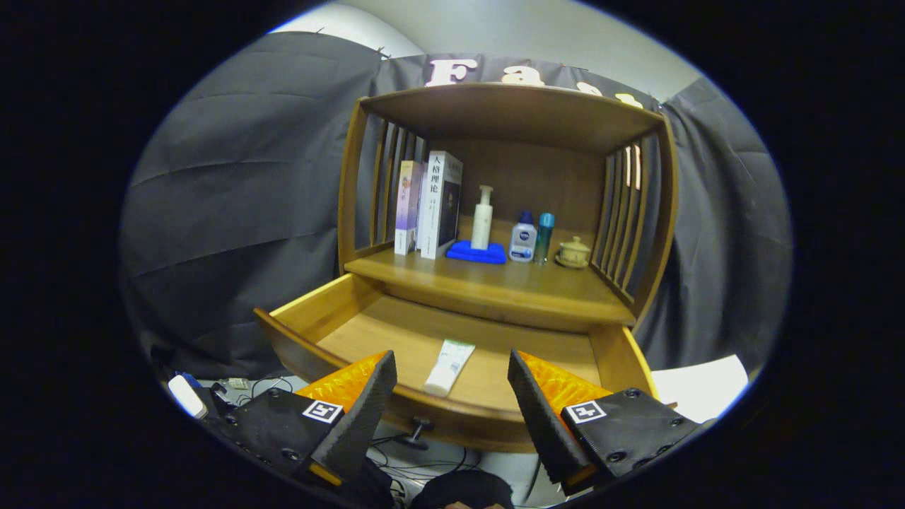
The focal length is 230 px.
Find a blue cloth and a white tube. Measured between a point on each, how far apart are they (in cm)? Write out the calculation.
Blue cloth: pixel (460, 252), depth ≈ 52.7 cm
White tube: pixel (457, 350), depth ≈ 35.0 cm
Difference across the image ≈ 19.3 cm
Depth difference = 52.7 − 35.0 = 17.7 cm
Straight-line distance = √(difference across the image² + depth difference²) = √(19.3² + 17.7²) = 26.2 cm
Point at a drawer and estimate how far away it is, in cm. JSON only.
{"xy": [347, 322], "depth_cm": 40.1}
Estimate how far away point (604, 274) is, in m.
0.45
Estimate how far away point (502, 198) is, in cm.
62.8
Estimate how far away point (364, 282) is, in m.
0.45
